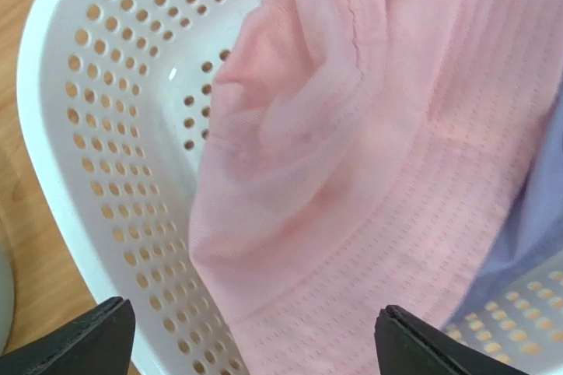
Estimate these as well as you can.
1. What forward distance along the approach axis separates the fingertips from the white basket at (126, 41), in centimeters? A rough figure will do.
The white basket at (126, 41) is 15 centimeters ahead.
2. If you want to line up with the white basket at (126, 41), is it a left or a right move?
For the white basket at (126, 41), it's left.
